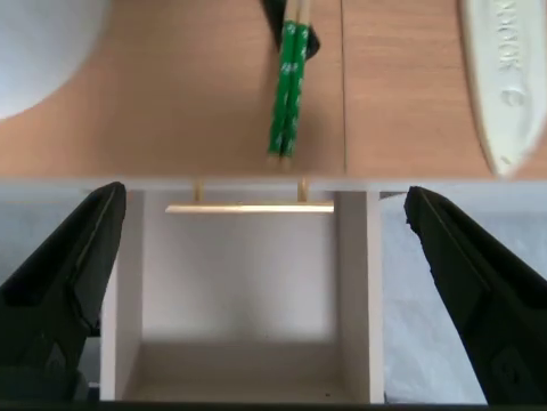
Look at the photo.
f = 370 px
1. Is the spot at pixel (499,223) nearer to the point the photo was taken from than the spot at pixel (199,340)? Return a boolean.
False
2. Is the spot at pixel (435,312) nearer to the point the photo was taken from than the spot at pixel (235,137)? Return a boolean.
False
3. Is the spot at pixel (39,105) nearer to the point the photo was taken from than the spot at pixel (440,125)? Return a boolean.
True
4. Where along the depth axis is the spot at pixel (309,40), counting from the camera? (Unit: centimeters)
The spot at pixel (309,40) has a depth from the camera of 22.3 centimeters.
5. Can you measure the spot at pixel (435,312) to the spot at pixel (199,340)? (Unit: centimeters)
In the real scene, the spot at pixel (435,312) and the spot at pixel (199,340) are separated by 70.1 centimeters, point to point.
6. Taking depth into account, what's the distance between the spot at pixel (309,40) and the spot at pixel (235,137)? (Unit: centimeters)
As the crow flies, the spot at pixel (309,40) to the spot at pixel (235,137) is 7.2 centimeters.
